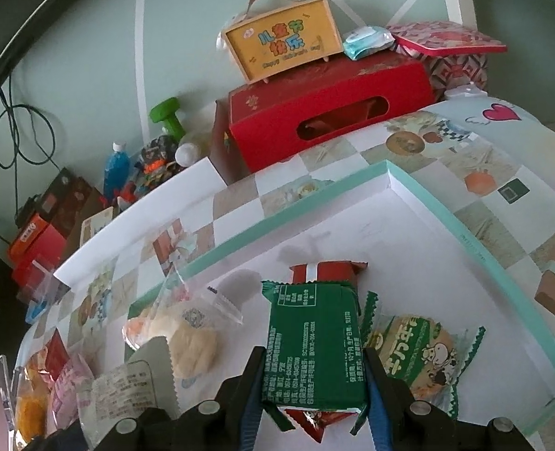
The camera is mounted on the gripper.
[INFO] the biscuit packet at pixel (417, 360) observed depth (m): 0.123
[INFO] 3D dist the biscuit packet at pixel (417, 360) to the green packet at pixel (313, 346) (m): 0.064
[INFO] depth at the small red sweet at pixel (313, 420) (m): 0.129
[INFO] the green packet at pixel (313, 346) depth from viewpoint (m): 0.107
[INFO] distance camera to point (439, 116) (m): 0.296
